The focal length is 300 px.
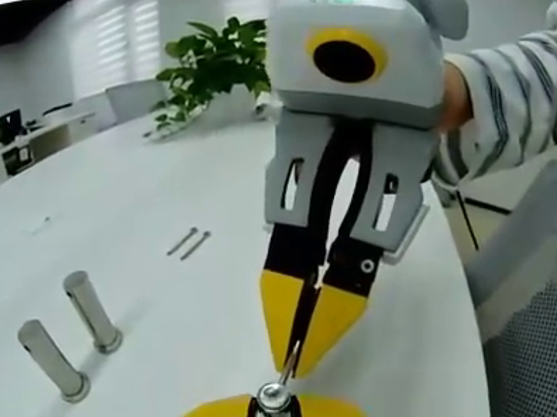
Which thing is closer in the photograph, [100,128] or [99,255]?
[99,255]

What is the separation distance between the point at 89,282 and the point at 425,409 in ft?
0.78

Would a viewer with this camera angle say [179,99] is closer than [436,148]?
No

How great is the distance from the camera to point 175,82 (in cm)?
81.8

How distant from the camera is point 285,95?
0.427 feet

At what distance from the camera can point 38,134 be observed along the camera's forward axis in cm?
224.3

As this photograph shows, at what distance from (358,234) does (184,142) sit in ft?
2.23

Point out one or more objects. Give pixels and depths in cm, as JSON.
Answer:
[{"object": "metal pin", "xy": [277, 416], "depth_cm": 9.9}, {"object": "cotter pin", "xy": [286, 374], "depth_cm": 12.1}]

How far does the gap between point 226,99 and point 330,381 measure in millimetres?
838

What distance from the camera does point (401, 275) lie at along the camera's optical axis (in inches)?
10.36

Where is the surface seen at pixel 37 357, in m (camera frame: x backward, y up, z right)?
(-0.117, -0.079, -0.144)

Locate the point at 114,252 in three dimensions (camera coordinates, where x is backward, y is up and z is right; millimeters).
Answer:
(-298, -43, -184)

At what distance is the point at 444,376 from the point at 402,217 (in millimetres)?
135

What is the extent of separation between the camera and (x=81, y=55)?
2.91 m

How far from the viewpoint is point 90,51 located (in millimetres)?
2846

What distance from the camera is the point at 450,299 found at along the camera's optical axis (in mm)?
232

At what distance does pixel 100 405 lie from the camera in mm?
139

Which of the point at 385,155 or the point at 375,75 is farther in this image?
the point at 385,155
